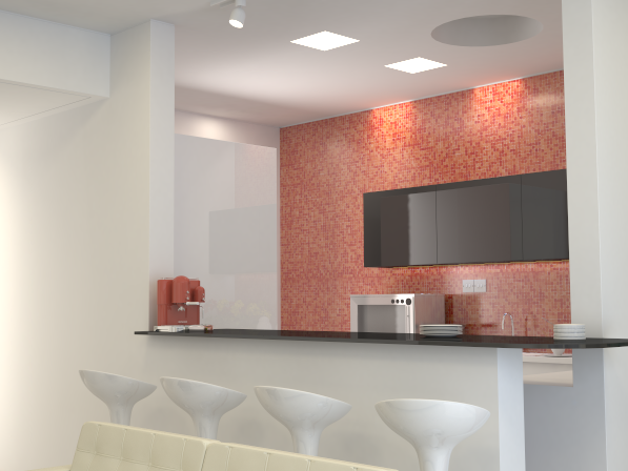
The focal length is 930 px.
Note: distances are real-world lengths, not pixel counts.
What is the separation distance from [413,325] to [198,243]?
2215 millimetres

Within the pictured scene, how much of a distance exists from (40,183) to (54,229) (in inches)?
16.3

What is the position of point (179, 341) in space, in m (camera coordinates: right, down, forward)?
(-0.80, 0.63, 5.54)

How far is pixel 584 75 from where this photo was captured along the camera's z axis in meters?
4.43

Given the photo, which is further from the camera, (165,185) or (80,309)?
(80,309)

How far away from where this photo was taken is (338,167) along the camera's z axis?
29.5 ft

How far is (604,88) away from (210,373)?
2611 mm

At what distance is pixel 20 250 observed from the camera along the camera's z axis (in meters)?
7.00

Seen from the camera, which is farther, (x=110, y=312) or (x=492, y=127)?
(x=492, y=127)

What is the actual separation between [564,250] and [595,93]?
263cm

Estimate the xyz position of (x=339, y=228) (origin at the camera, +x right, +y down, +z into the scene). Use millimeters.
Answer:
(241, -66, 8950)

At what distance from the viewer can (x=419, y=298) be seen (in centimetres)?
772

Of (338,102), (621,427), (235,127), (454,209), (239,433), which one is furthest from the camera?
(235,127)

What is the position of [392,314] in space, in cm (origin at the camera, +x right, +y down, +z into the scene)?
(66, 66, 782)

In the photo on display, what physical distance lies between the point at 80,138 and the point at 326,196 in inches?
125

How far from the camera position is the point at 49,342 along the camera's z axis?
6623 mm

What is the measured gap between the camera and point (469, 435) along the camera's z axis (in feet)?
12.1

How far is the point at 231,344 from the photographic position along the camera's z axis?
5191 mm

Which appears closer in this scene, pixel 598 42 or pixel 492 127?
pixel 598 42

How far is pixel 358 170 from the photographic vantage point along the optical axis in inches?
347

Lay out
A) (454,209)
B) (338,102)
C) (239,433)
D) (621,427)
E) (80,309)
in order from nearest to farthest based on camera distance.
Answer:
(621,427)
(239,433)
(80,309)
(454,209)
(338,102)

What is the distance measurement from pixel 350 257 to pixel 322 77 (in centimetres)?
200

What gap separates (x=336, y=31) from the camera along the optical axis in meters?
6.23
